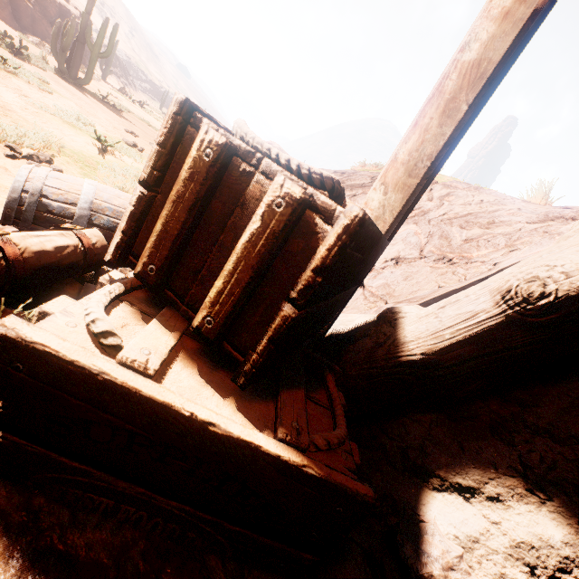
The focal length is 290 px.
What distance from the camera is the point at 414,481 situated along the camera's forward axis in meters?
1.36

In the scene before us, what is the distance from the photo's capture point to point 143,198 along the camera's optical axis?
0.91 metres

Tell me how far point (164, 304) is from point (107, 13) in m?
89.1

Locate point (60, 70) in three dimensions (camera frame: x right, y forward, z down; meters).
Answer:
(-9.72, 12.27, -9.30)

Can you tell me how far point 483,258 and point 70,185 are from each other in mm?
3676

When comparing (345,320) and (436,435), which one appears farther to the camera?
(345,320)

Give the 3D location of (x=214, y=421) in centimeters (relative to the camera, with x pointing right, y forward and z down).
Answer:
(-19, 75, 34)

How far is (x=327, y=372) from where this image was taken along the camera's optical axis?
1.23 metres

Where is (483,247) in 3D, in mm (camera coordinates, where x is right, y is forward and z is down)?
(2120, 3162, -459)

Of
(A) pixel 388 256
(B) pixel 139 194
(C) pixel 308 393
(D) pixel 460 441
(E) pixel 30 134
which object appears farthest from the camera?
(E) pixel 30 134

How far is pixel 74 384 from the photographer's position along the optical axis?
0.69 m

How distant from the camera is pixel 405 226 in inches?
140

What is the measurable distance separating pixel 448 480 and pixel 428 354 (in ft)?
1.91

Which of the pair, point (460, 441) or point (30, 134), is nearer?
point (460, 441)

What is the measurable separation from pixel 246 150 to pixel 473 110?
4.31 feet

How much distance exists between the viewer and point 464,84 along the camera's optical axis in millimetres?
1436

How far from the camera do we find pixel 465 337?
121 cm

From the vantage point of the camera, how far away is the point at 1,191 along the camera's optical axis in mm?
2576

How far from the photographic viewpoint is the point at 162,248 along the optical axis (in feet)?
2.91

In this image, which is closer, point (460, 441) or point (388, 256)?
point (460, 441)

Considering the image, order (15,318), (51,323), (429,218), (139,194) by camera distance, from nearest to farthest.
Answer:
(15,318) < (51,323) < (139,194) < (429,218)

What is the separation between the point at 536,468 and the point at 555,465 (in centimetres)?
7

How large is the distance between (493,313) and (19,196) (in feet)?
8.13
